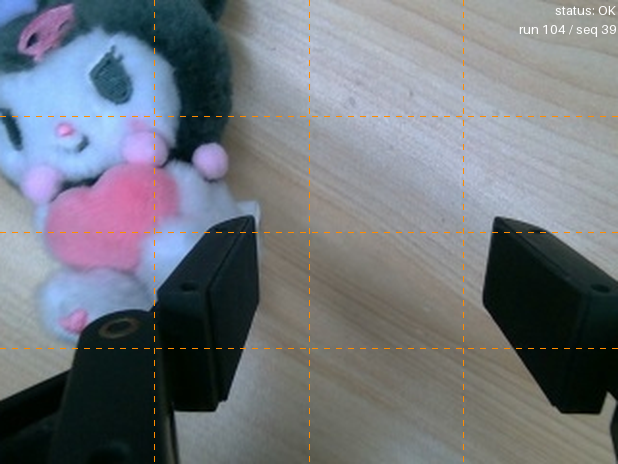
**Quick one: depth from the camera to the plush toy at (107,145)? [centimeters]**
The depth is 10.8 centimetres.

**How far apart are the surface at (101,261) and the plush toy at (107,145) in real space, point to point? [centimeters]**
Looks like 2.9 centimetres.

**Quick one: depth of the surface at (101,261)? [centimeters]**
10.1 centimetres, roughly.

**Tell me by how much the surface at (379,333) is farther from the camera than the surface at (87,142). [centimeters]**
Looks like 3.8 centimetres.

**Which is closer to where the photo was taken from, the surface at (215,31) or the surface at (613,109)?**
That would be the surface at (215,31).

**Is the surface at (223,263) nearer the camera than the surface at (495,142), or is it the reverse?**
It's the surface at (223,263).

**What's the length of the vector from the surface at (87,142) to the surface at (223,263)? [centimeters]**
~5.7 centimetres

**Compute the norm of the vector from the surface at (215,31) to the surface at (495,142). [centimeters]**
The distance is about 10.4 centimetres.

